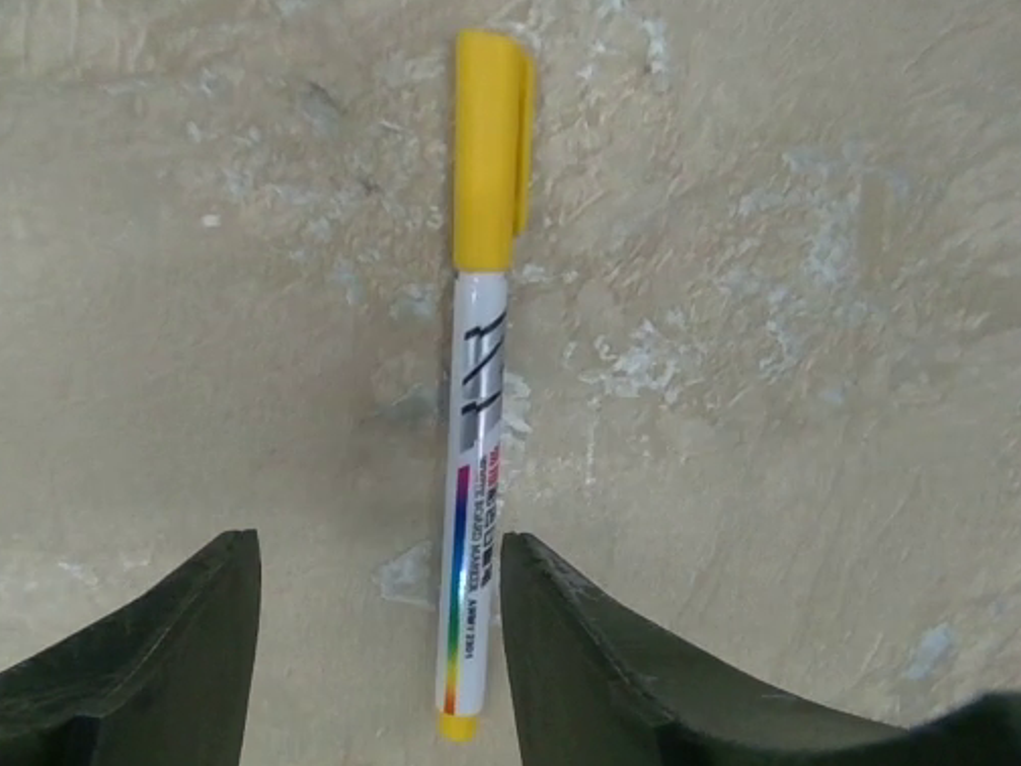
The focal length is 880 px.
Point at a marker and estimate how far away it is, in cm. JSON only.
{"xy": [497, 73], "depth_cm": 15.3}
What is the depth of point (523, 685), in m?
0.12
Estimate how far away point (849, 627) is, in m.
0.20
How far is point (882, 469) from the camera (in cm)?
18.9
